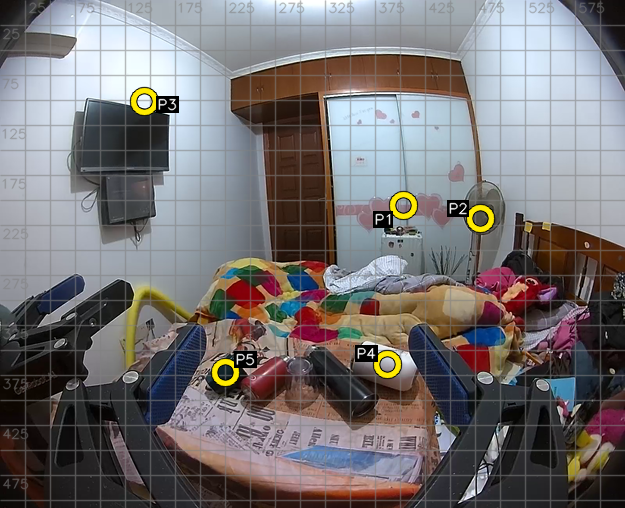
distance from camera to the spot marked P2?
About 143.5 cm
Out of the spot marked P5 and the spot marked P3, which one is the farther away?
The spot marked P3
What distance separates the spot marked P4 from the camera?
About 41.9 cm
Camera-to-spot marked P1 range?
About 207.4 cm
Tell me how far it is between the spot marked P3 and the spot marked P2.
About 255.8 cm
